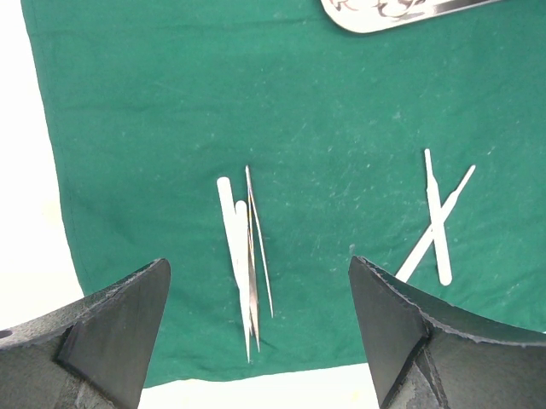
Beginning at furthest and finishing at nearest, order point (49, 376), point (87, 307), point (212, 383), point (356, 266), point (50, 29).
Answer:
point (212, 383), point (50, 29), point (356, 266), point (87, 307), point (49, 376)

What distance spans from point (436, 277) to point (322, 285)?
104 millimetres

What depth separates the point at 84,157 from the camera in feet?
0.83

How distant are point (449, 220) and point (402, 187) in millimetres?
54

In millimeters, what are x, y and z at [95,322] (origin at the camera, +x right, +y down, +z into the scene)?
(-47, 30, 85)

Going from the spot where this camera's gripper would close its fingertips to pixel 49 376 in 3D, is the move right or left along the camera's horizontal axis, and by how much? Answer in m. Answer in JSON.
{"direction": "left", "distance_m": 0.039}

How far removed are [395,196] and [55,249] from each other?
0.28m

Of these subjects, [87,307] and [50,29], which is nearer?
[87,307]

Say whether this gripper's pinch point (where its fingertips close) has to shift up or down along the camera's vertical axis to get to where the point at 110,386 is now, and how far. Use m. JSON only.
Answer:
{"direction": "down", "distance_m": 0.026}

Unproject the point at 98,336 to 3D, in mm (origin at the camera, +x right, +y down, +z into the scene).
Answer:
(-47, 34, 87)

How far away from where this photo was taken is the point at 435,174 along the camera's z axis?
283mm

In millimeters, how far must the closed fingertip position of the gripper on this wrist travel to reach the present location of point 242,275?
132

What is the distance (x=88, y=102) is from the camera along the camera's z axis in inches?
9.74

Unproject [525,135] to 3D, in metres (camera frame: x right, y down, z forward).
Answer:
(0.214, -0.063, 0.285)

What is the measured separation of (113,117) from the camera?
251mm

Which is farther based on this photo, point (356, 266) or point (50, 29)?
point (50, 29)

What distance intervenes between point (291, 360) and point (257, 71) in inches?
9.75

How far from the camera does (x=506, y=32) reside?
268 mm

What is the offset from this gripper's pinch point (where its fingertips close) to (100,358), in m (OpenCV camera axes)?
(-0.039, 0.016, -0.061)

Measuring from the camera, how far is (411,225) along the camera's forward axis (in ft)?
0.95

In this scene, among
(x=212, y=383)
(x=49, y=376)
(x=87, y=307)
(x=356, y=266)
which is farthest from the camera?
(x=212, y=383)

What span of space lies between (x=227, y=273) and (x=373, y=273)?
182 millimetres

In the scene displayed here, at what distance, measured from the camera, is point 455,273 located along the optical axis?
298mm

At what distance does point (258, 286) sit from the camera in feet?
0.93

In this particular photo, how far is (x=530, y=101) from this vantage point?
28.0cm

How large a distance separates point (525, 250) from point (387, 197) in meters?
0.14
